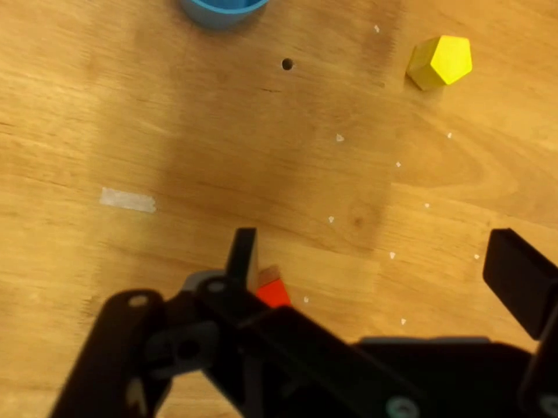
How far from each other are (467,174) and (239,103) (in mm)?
230

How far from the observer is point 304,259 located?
387mm

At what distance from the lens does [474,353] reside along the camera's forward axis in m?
0.09

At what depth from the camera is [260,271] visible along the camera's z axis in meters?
0.38

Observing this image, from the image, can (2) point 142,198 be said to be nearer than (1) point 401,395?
No

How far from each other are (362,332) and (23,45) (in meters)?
0.37

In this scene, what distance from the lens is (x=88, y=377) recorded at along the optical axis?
0.08 m

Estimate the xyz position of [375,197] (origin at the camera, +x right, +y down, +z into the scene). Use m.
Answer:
(0.090, -0.011, 0.393)

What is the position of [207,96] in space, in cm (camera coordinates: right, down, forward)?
(-5.9, -9.3, 35.3)

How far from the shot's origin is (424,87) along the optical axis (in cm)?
38.3

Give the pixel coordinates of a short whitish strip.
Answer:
(128, 200)

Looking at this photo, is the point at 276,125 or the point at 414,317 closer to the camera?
the point at 276,125

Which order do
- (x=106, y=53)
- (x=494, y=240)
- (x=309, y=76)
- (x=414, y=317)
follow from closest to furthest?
1. (x=494, y=240)
2. (x=106, y=53)
3. (x=309, y=76)
4. (x=414, y=317)

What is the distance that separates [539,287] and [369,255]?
276 mm

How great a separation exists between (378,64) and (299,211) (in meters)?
0.15

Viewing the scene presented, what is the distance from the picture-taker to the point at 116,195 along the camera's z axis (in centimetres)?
35.0

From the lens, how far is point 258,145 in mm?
367

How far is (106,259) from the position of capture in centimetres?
35.4
